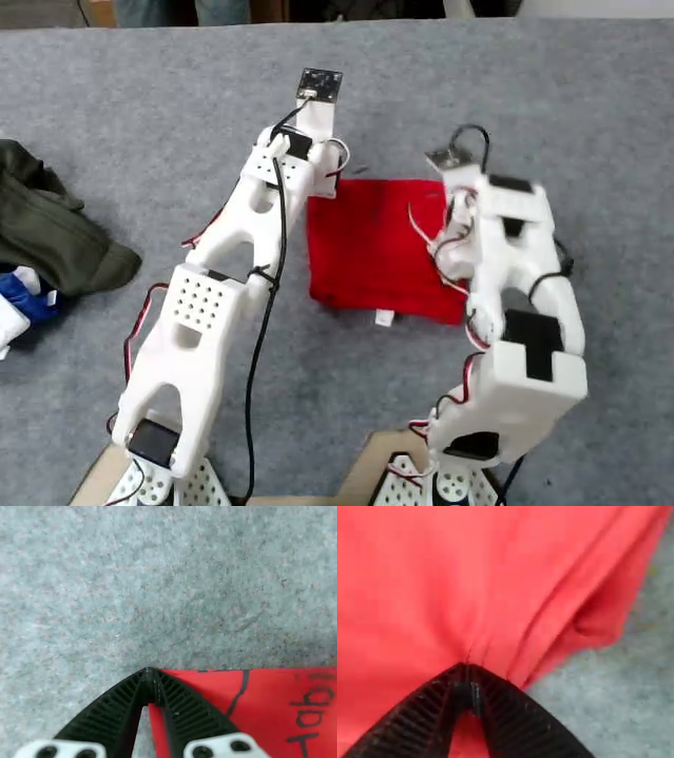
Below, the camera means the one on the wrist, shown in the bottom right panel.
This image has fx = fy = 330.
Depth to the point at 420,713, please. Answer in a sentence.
It's 100 mm away.
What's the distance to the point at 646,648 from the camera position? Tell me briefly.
121 mm, roughly.
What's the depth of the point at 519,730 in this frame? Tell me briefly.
Close to 96 mm.
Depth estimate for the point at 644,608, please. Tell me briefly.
112 mm or so.
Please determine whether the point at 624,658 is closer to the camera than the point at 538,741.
no
